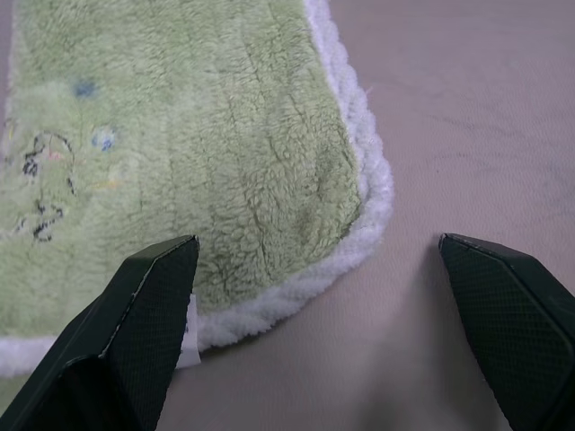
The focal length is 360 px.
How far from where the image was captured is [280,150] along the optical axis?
0.356 feet

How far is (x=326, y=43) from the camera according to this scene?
0.124 metres

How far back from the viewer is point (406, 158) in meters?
0.113

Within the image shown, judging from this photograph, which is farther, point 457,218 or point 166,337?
point 457,218

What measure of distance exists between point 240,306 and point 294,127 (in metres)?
0.056

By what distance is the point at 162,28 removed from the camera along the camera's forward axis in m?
0.137

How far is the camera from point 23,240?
0.107m

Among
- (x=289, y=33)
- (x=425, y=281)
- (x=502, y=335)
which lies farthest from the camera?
(x=289, y=33)

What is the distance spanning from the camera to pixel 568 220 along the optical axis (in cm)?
9.9

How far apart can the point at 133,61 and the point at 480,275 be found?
5.39 inches

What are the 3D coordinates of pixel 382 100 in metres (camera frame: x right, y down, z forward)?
(0.034, -0.042, 0.124)

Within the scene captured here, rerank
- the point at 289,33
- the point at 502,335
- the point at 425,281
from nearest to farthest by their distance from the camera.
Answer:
the point at 502,335 < the point at 425,281 < the point at 289,33

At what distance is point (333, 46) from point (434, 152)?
0.051m

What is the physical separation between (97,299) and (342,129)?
0.265 feet

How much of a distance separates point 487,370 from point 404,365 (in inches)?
0.75

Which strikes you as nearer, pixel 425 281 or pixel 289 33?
pixel 425 281

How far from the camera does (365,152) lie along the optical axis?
0.107 meters

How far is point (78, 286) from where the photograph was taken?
0.320 feet

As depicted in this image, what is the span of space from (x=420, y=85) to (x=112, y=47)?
11.8 centimetres

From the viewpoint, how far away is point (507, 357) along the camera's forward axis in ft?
0.234

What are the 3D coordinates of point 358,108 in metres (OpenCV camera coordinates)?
(0.023, -0.036, 0.114)

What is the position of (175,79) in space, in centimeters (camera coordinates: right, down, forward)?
(-4.1, -5.1, 12.9)

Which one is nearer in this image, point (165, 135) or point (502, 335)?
point (502, 335)
